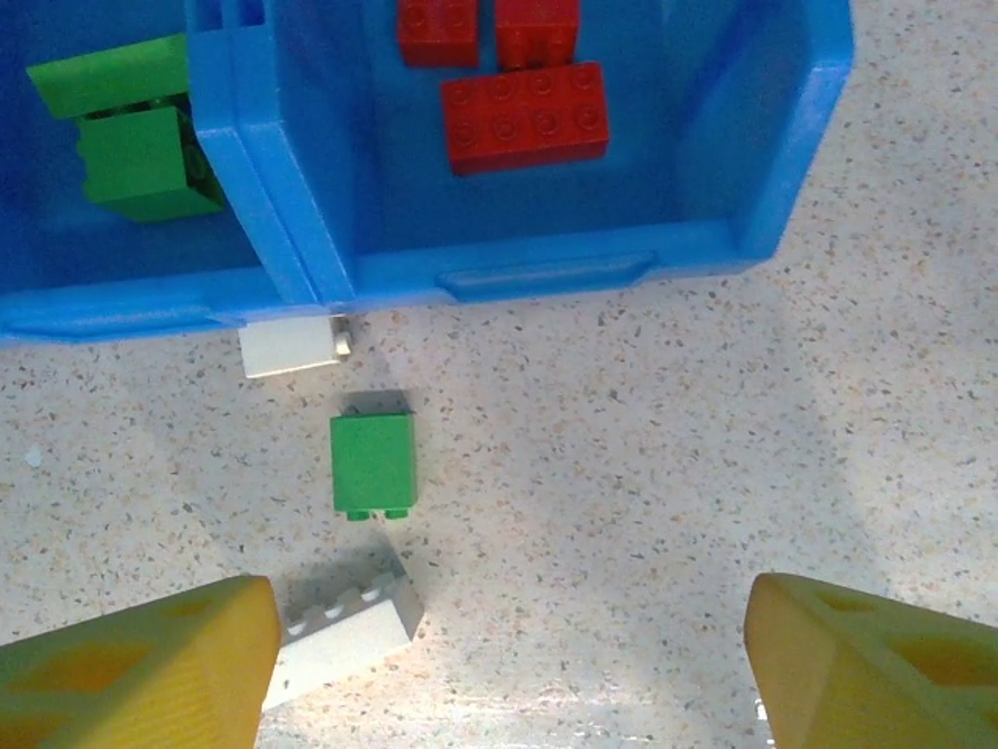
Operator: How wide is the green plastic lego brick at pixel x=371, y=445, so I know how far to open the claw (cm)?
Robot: In reality, the green plastic lego brick at pixel x=371, y=445 is 3 cm wide.
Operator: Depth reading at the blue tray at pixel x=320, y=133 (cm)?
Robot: The z-distance from the camera to the blue tray at pixel x=320, y=133 is 18 cm.
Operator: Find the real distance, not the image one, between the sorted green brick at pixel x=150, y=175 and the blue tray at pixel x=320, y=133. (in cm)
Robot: The distance separating the sorted green brick at pixel x=150, y=175 and the blue tray at pixel x=320, y=133 is roughly 9 cm.
